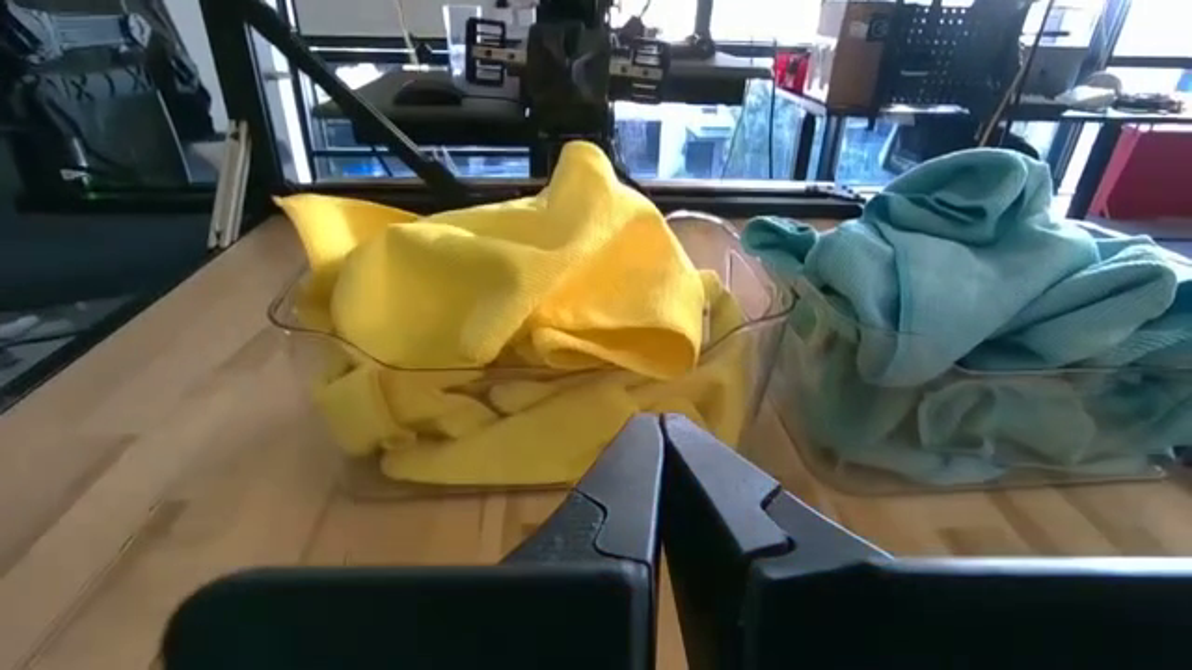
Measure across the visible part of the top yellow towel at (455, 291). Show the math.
True size ≈ 17.5 cm
Opposite edges: (328, 316), (681, 248)
Apparent size = √((681 - 328)² + (316 - 248)²) = 359 px
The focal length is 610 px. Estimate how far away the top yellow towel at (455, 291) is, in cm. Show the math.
Depth = focal length · true size / apparent size = 610 · 17.5 / 359 = 29.7 cm
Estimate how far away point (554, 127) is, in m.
0.67
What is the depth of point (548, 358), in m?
0.27
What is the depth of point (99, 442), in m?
0.35
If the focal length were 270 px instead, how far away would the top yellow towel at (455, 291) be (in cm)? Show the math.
Depth = focal length · true size / apparent size = 270 · 17.5 / 359 = 13.2 cm
